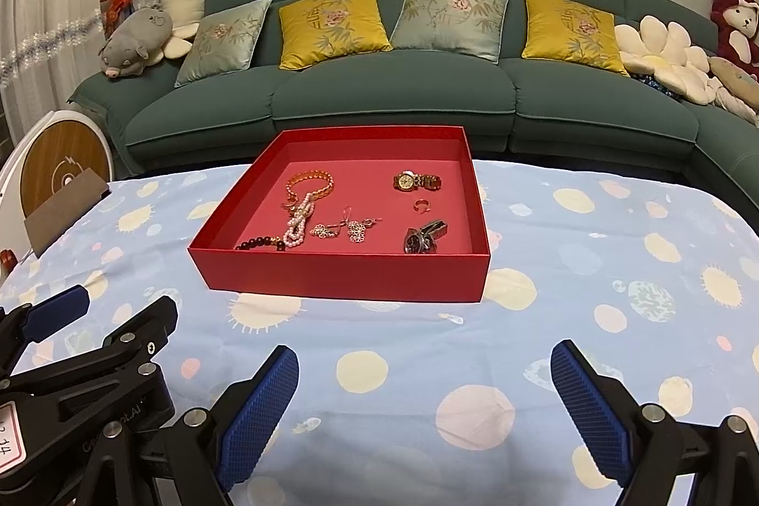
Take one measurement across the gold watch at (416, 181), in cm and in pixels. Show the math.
Real size ≈ 5.3 cm
Edges: (393, 181), (441, 181)
Size in the image = 441 − 393 = 48 px
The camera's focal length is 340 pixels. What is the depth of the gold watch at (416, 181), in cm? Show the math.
Distance from the camera = focal length × real size / size in the image = 340 × 5.3 / 48 = 37.5 cm
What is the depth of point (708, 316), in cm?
22.8
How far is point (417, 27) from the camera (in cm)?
106.1
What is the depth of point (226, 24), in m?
1.01
